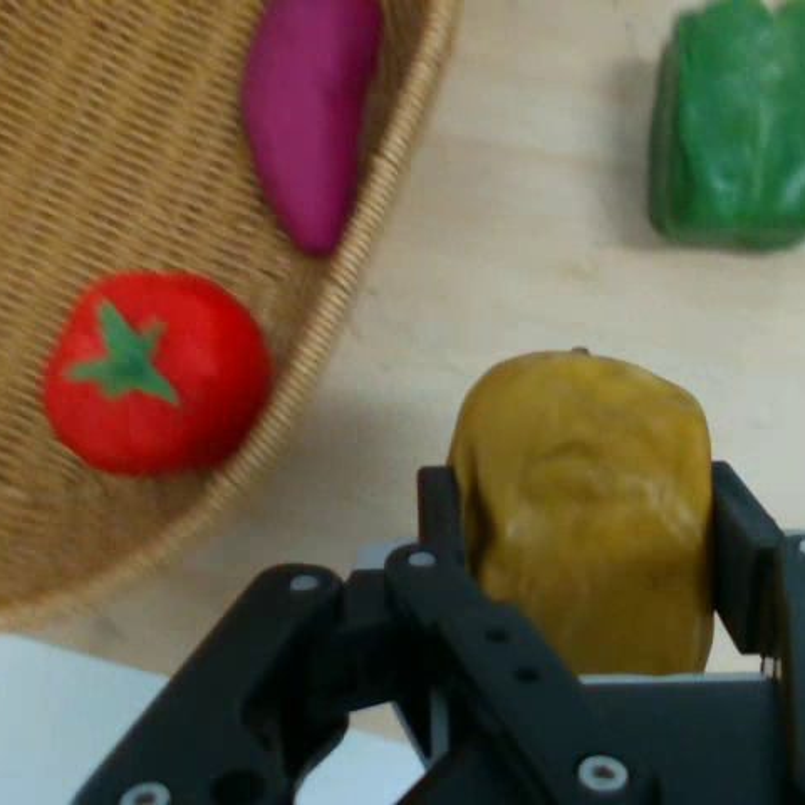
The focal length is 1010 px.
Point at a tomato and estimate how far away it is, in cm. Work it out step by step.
Pixel: (160, 369)
Opposite edges: (46, 373), (270, 373)
Size in pixels = 270 − 46 = 224 px
Physical size ≈ 7.6 cm
Distance = focal length × physical size / size in pixels = 1010 × 7.6 / 224 = 34.3 cm
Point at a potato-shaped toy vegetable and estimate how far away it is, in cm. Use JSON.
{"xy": [581, 460], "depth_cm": 17.6}
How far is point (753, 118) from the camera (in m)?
0.334
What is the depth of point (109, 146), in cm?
42.6
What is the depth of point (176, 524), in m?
0.332
